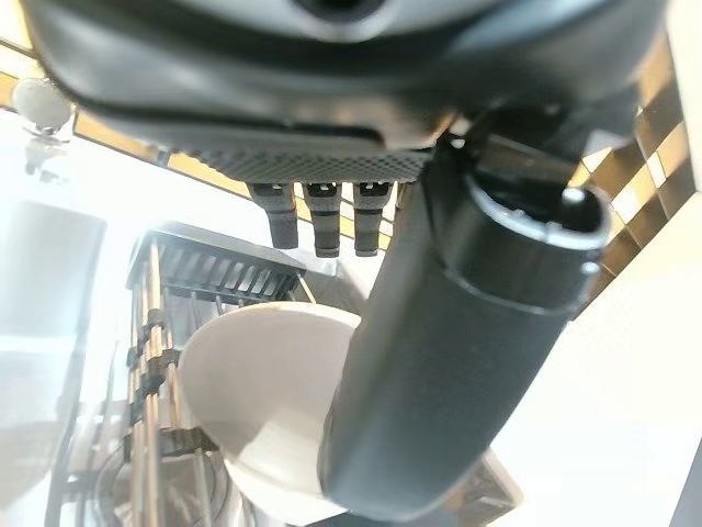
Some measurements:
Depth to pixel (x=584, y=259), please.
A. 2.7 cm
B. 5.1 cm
B.
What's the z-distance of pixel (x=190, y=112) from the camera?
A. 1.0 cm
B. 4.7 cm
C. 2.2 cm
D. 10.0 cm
B.
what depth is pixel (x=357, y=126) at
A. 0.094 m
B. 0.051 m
B.
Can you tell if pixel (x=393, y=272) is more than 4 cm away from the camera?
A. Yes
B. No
A.
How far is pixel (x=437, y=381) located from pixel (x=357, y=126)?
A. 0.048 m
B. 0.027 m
A.
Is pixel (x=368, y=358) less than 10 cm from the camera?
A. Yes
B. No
A.
